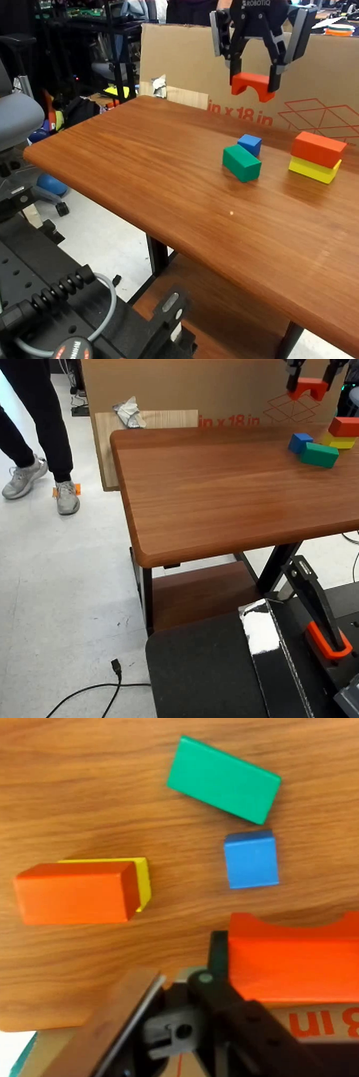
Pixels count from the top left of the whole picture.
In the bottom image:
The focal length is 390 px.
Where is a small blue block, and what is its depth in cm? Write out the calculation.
Location: (251, 861)
Edges: (225, 862), (276, 857)
Span in the image = sqrt((276 - 225)^2 + (862 - 857)^2) = 51 px
True span: about 3.1 cm
Distance from the camera = focal length * true span / span in the image = 390 * 3.1 / 51 = 23.7 cm
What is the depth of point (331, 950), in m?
0.15
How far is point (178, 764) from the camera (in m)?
0.22
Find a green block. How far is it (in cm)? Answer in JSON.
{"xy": [223, 779], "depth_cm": 21.8}
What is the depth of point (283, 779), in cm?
24.5
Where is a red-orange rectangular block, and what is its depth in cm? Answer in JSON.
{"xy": [73, 896], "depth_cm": 21.4}
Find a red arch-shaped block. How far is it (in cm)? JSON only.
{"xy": [306, 967], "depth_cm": 15.3}
